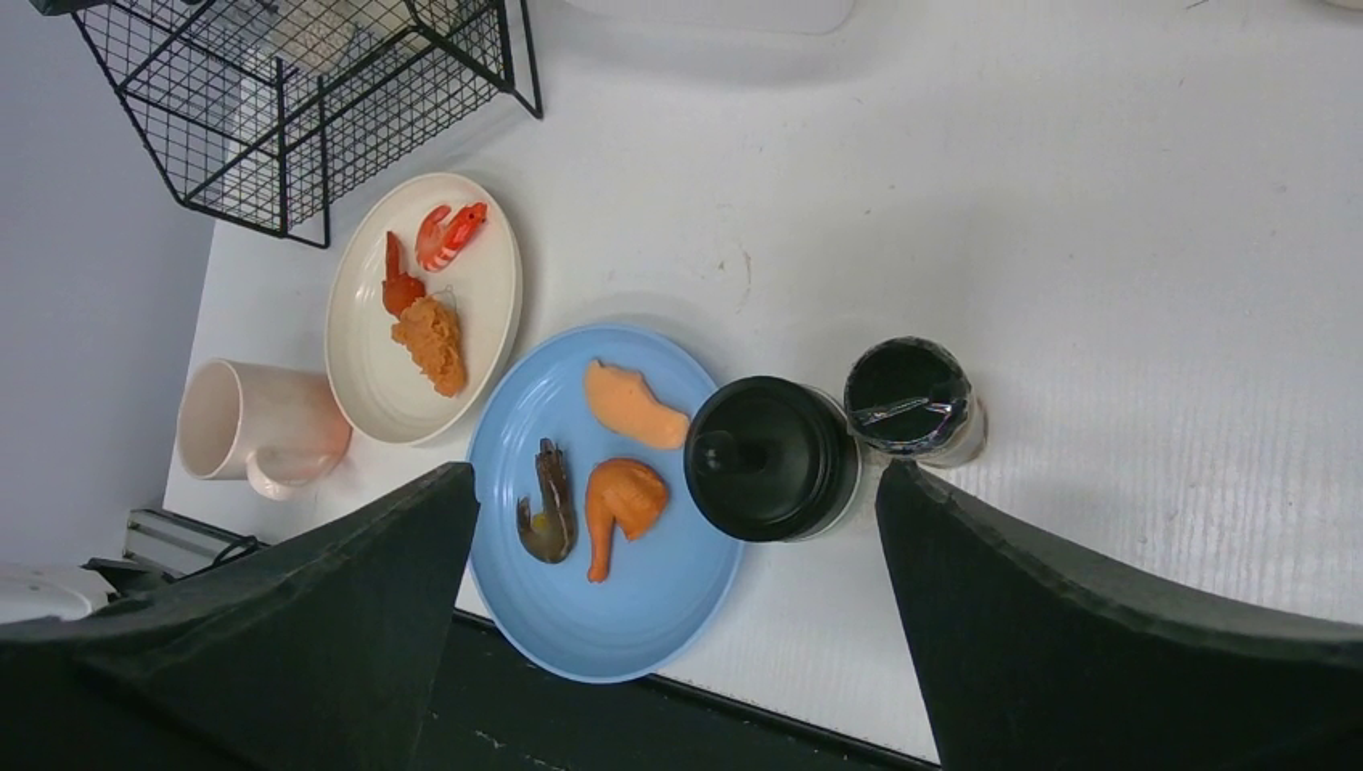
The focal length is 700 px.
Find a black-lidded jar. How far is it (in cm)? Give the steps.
Pixel: (773, 456)
Edges: (773, 378), (773, 540)
Size in pixels = 540 - 378 = 162 px
Real size ~ 5.9 cm
Depth = focal length * real size / size in pixels = 700 * 5.9 / 162 = 25.5 cm
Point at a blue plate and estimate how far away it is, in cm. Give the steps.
Pixel: (608, 630)
Edges: (568, 333), (627, 680)
Size in pixels = sqrt((627 - 568)**2 + (680 - 333)**2) = 352 px
Real size ~ 20.0 cm
Depth = focal length * real size / size in pixels = 700 * 20.0 / 352 = 39.8 cm
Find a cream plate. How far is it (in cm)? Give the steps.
Pixel: (394, 408)
Edges: (391, 442), (457, 175)
Size in pixels = sqrt((457 - 391)**2 + (442 - 175)**2) = 275 px
Real size ~ 19.8 cm
Depth = focal length * real size / size in pixels = 700 * 19.8 / 275 = 50.4 cm
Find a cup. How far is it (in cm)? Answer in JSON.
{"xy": [262, 429], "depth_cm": 48.3}
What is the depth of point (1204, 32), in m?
0.297
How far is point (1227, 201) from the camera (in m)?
0.285
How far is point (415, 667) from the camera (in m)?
0.115
